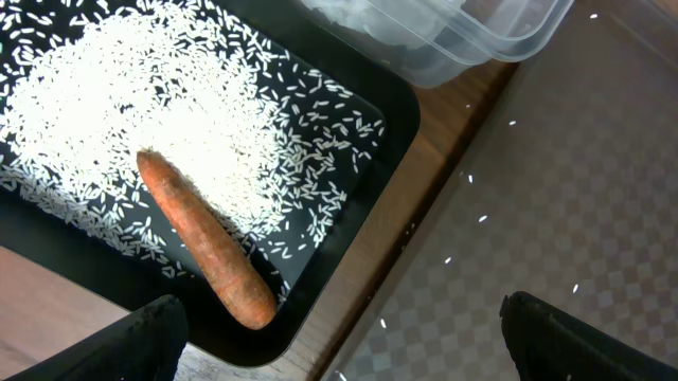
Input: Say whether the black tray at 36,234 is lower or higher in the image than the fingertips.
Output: In the image, the black tray at 36,234 appears higher than the fingertips.
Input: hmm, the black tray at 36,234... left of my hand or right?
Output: Left!
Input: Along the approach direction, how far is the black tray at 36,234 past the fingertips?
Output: 9.4 cm ahead.
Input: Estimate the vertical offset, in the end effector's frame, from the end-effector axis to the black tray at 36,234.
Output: Shift 3.7 cm down.
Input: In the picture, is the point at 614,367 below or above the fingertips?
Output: The point at 614,367 appears below the fingertips in the picture.
